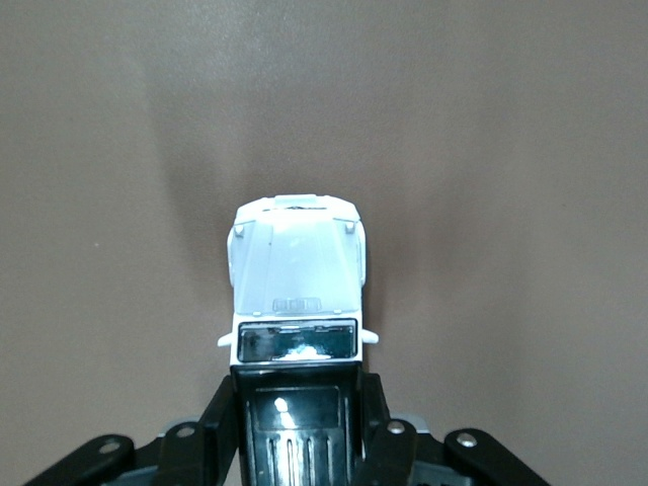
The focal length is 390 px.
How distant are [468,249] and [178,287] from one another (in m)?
0.129

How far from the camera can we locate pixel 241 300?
0.454 ft

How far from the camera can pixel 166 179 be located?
0.535ft

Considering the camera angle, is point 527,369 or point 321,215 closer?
point 321,215

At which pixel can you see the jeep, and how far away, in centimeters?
[296,295], 13.8 centimeters

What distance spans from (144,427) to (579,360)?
21.1 centimetres

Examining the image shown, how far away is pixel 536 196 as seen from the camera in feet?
0.552

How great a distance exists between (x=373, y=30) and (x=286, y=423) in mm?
149

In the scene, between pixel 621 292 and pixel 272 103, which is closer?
pixel 272 103

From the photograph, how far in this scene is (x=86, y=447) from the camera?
107mm

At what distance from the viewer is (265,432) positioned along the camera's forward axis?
0.130 metres

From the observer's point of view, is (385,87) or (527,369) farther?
(527,369)

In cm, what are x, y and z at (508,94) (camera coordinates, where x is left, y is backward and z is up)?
(-7.4, -15.9, 6.2)

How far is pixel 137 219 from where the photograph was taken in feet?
0.545

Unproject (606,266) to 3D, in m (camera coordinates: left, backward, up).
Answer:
(-0.127, -0.176, -0.009)

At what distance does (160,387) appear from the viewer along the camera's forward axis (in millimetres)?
183

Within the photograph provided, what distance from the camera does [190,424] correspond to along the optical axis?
118 millimetres

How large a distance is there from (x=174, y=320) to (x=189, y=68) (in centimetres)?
10.7
